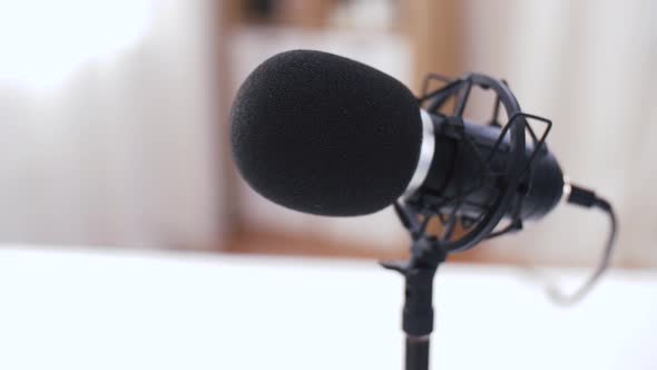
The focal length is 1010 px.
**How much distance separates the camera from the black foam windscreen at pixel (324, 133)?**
0.530 m

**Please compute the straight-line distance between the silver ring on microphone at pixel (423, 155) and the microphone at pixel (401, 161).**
0.024 m

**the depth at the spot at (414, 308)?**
0.599 m

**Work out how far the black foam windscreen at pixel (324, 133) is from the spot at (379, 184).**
0.044 m

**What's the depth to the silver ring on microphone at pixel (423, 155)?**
0.570 m

